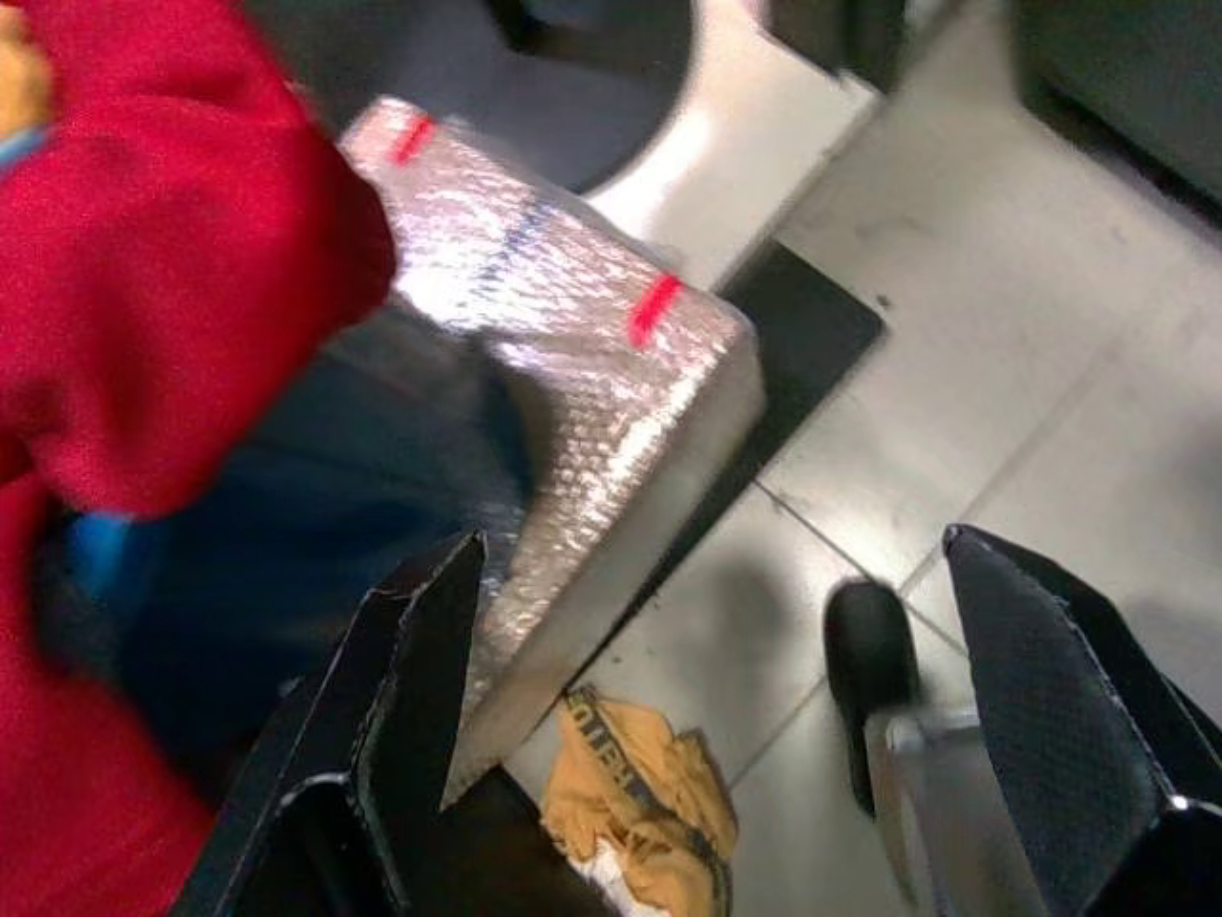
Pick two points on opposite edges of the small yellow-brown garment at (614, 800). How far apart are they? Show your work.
Real span ≈ 16.9 cm
Edge pixels: (545, 787), (736, 823)
Apparent span = √((736 − 545)² + (823 − 787)²) = 194 px
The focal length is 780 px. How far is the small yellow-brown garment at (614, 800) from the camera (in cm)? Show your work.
Depth = focal length × real span / apparent span = 780 × 16.9 / 194 = 67.9 cm
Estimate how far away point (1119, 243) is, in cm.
66.8
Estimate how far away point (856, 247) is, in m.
0.689
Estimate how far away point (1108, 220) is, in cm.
67.3
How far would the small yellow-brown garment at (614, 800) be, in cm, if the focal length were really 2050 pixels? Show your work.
Depth = focal length × real span / apparent span = 2050 × 16.9 / 194 = 178.6 cm
